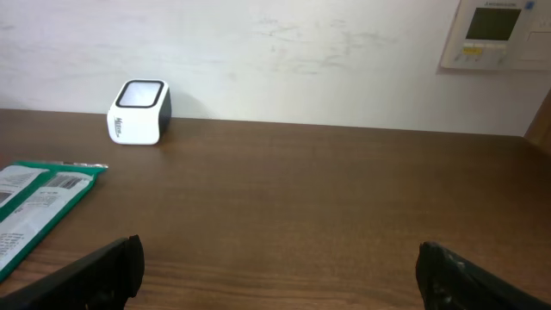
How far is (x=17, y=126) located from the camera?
1.837 ft

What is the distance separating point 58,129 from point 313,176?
0.512 meters

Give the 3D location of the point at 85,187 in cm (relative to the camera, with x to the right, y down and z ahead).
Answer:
(-25.5, 4.5, 37.6)

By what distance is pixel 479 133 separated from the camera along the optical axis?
62.3cm

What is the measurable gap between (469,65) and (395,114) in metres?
0.160

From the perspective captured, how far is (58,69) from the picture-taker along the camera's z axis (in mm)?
588

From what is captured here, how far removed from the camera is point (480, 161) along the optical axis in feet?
1.696

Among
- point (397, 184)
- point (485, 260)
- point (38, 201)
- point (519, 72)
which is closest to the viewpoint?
point (485, 260)

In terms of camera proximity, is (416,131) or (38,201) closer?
(38,201)

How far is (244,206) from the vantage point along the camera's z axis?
0.377 meters

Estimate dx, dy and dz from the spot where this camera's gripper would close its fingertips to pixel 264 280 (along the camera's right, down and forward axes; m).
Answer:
(-0.008, 0.092, 0.185)

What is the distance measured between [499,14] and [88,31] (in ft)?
2.543

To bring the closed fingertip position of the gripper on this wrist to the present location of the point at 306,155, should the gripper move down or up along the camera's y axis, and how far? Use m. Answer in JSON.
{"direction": "up", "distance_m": 0.032}

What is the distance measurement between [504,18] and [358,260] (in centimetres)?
52.5

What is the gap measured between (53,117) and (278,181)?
529 millimetres

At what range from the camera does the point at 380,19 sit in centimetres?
51.8

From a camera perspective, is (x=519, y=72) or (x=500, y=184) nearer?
(x=500, y=184)

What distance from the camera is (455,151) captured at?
54.7cm

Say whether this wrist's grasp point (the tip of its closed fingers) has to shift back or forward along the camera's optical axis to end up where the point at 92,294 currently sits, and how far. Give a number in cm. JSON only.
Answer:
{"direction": "back", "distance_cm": 2.1}

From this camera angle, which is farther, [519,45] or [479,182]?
[519,45]

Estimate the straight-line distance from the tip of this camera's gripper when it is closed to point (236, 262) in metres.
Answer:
0.221

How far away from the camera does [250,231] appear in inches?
13.26

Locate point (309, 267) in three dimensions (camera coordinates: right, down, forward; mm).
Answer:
(39, 120, 295)

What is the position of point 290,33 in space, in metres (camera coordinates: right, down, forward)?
(0.034, -0.233, 0.536)

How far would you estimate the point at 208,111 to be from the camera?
2.047 ft

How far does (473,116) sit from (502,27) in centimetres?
18.1

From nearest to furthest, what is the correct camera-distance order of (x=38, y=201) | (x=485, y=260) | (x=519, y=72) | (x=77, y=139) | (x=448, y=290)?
(x=448, y=290) < (x=485, y=260) < (x=38, y=201) < (x=77, y=139) < (x=519, y=72)
